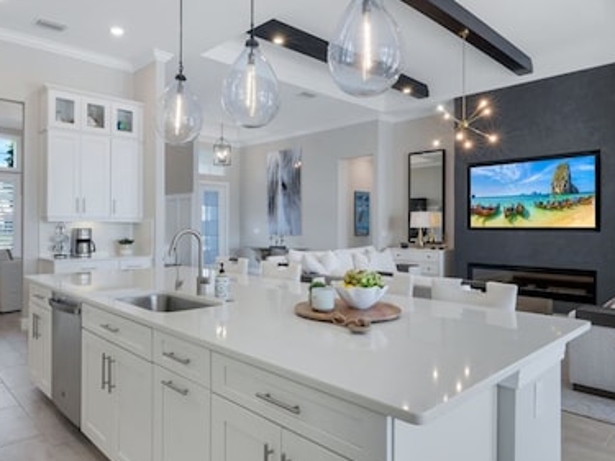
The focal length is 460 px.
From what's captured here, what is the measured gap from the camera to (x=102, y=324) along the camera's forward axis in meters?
2.23

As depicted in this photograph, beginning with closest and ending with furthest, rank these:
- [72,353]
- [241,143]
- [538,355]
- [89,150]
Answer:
[538,355] < [72,353] < [89,150] < [241,143]

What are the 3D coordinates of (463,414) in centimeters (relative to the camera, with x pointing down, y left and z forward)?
(52, -44, 128)

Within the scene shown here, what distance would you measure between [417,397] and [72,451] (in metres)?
2.24

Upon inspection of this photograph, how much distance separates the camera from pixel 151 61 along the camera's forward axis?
18.6ft

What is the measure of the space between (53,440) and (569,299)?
6185mm

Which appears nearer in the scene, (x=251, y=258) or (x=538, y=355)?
(x=538, y=355)

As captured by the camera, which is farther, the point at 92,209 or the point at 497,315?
the point at 92,209

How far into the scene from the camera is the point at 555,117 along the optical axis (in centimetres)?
635

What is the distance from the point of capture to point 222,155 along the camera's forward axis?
22.9 ft

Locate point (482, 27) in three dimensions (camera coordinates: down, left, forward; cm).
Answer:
(-225, -193, 520)

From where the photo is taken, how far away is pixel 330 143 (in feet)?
29.8

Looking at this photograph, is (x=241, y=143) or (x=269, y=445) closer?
(x=269, y=445)

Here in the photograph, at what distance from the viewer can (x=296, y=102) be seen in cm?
761

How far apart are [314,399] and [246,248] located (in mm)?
9547

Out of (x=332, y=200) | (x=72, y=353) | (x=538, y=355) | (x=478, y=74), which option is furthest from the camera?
(x=332, y=200)

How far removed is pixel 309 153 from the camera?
9.41m

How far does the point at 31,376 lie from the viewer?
3.18 m

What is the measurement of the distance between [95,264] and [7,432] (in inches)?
111

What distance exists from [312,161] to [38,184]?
5296 millimetres

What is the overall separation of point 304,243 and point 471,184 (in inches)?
141

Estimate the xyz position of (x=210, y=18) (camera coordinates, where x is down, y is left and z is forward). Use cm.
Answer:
(-216, 100, 470)
